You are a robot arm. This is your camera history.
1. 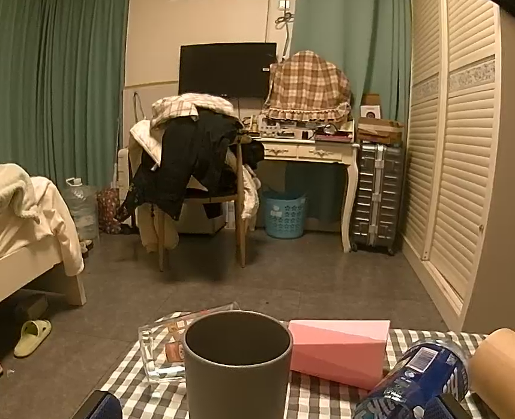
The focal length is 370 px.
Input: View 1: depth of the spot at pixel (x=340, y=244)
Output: about 251 centimetres
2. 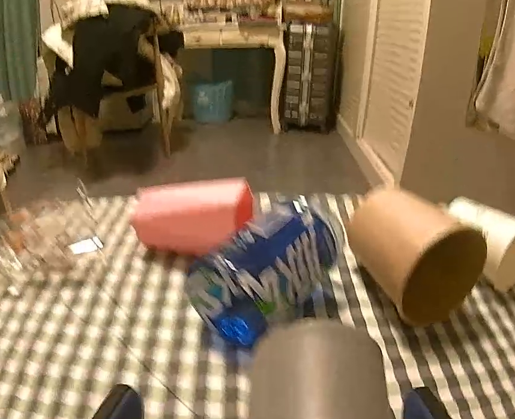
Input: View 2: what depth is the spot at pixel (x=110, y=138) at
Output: about 226 centimetres
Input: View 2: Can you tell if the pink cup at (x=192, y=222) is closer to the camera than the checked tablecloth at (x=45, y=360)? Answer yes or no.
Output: no
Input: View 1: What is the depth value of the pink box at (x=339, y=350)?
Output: about 30 centimetres
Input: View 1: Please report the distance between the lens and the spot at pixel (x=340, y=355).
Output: about 30 centimetres
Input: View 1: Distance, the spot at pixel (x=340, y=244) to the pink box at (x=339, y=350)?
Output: about 227 centimetres
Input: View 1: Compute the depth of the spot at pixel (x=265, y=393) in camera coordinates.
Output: about 20 centimetres
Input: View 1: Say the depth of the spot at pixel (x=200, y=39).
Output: about 272 centimetres
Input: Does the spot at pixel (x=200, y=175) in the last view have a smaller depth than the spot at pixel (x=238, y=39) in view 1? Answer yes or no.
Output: yes
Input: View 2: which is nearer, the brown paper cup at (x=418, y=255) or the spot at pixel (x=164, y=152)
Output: the brown paper cup at (x=418, y=255)
